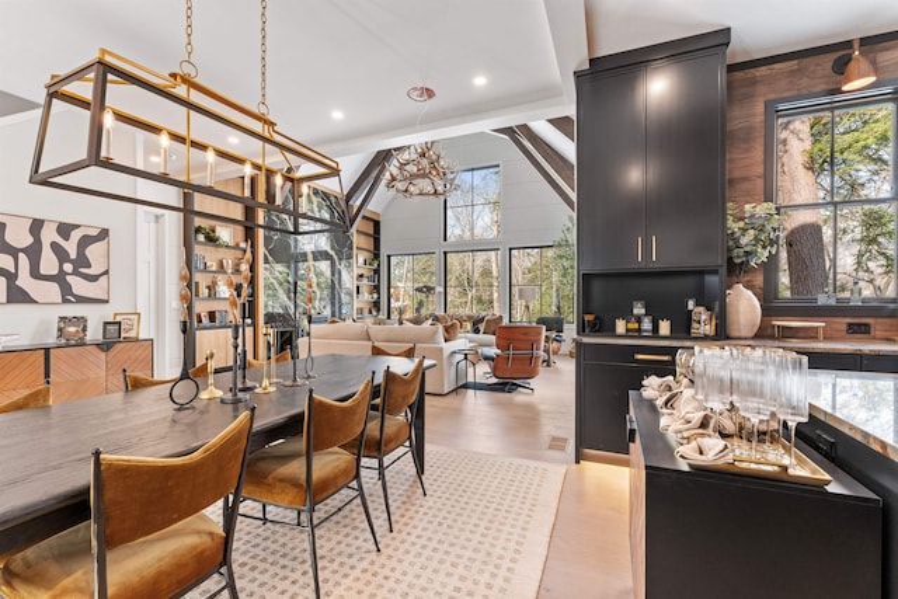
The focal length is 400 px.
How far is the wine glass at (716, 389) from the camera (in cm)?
121.1
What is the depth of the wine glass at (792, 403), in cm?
110.1
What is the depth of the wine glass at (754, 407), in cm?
115.1
